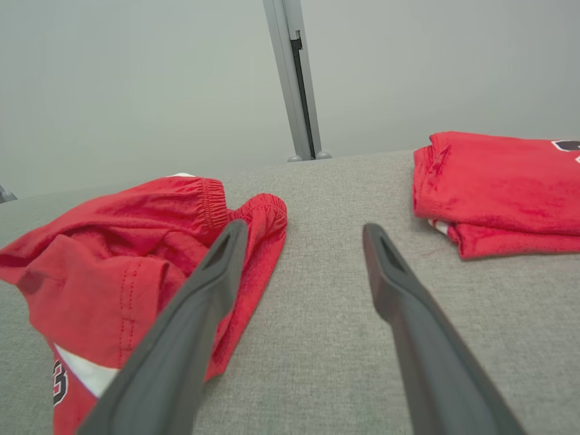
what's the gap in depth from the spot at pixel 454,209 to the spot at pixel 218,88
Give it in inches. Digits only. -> 16.7
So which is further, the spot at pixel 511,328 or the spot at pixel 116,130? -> spot at pixel 116,130
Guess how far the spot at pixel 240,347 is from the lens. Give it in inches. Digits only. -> 7.5
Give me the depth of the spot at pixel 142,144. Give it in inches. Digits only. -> 30.0
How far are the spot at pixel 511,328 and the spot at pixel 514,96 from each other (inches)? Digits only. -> 23.0
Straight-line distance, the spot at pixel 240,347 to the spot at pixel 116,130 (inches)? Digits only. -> 29.6
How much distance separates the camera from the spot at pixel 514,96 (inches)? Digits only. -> 21.5
